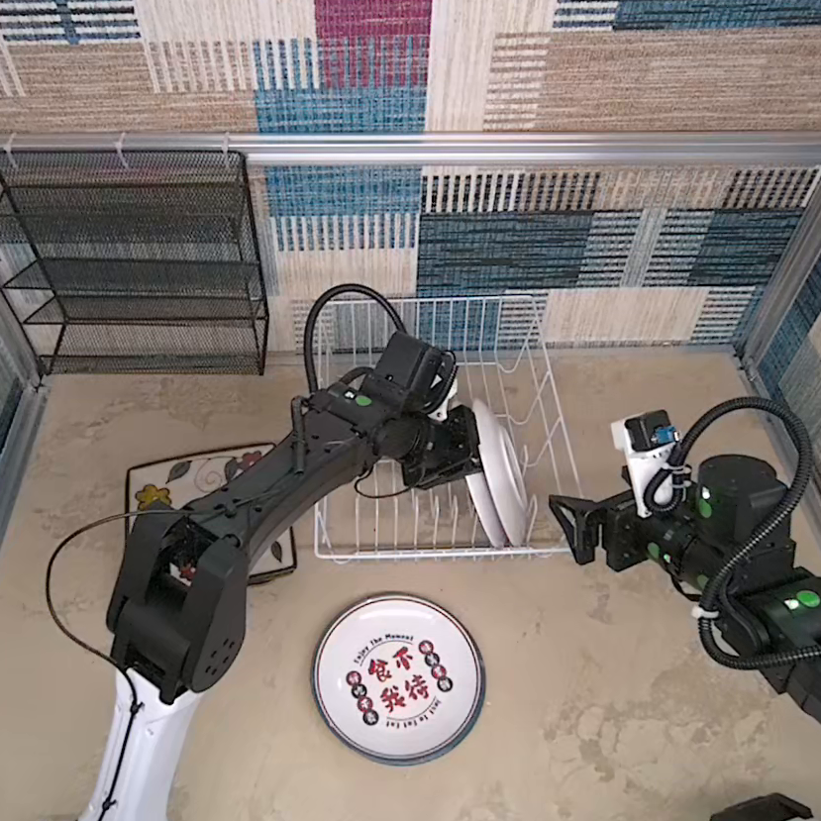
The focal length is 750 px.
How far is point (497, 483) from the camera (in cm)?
90.0
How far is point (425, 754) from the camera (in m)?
0.816
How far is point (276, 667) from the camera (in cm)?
90.7
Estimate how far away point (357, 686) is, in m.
0.874
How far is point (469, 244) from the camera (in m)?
1.112
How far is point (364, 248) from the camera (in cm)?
111.2
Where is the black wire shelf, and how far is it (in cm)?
(110, 260), 111.2 cm
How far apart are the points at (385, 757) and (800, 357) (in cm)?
86.1
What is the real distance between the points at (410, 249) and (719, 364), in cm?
55.5
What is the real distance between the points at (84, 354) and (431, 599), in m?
0.706
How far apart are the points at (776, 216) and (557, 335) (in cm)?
35.5
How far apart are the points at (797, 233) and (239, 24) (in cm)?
81.9
